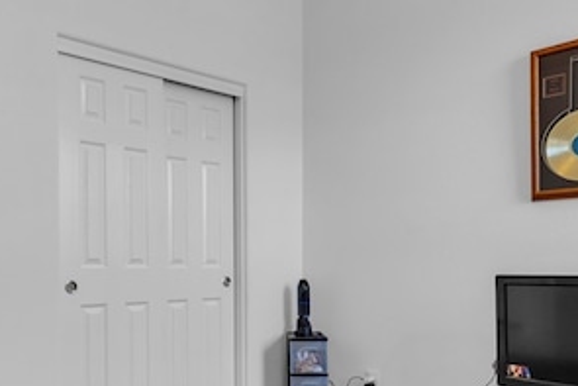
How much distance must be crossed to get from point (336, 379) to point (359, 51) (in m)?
1.94

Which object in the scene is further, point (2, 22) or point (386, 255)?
point (386, 255)

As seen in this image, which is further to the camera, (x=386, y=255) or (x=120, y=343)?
(x=386, y=255)

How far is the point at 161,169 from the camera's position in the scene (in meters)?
3.11

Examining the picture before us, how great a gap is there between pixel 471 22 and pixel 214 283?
187cm

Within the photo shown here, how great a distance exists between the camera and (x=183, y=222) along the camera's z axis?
3.20 meters

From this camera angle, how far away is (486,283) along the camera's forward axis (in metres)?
2.98

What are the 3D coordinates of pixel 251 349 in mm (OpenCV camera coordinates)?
(-227, 939, 3368)

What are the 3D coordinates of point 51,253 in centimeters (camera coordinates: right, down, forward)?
(-105, 26, 241)

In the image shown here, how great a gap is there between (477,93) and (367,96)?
63 centimetres

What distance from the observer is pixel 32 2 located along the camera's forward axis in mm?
2528

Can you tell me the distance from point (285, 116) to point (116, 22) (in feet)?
4.10

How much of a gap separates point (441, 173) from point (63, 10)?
202cm

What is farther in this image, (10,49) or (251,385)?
(251,385)

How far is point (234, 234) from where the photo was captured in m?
3.49

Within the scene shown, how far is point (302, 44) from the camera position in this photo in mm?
3936

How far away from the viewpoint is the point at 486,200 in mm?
3029

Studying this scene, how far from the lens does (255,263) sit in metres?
3.46

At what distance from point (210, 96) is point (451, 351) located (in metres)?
1.92

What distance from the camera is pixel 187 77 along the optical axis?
128 inches

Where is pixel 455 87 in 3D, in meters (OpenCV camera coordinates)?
(0.80, -0.50, 3.20)
